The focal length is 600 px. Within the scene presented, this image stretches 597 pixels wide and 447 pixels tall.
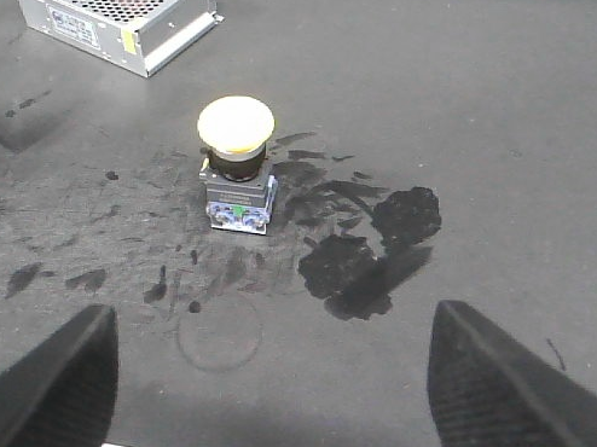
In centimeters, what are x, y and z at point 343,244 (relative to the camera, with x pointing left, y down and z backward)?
(-2.6, 1.2, -34.9)

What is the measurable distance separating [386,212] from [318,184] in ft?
0.151

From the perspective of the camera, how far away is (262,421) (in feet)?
0.931

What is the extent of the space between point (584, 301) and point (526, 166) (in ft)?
0.330

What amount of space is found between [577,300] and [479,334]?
0.841 feet

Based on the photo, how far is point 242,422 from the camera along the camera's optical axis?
0.283m

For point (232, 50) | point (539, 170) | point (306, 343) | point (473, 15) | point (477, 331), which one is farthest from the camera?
point (473, 15)

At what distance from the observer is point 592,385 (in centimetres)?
30.0

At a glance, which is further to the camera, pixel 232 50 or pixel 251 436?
pixel 232 50

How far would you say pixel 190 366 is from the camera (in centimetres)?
29.9

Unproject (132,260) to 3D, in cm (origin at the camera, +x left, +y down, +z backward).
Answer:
(9.4, 2.1, -33.7)

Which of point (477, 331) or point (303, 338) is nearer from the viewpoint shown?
point (477, 331)

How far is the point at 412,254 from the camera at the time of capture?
346 mm

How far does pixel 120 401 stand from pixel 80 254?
0.094 m

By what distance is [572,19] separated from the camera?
50.3 centimetres

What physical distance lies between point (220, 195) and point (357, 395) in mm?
127

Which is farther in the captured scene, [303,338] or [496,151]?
[496,151]

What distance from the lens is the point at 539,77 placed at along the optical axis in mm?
452

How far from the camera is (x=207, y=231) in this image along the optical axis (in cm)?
35.2

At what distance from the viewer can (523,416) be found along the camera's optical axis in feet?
0.283

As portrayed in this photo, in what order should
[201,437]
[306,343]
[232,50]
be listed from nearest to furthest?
[201,437], [306,343], [232,50]

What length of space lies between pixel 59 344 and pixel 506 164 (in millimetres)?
348

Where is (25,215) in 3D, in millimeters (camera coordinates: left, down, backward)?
(164, -5, -356)
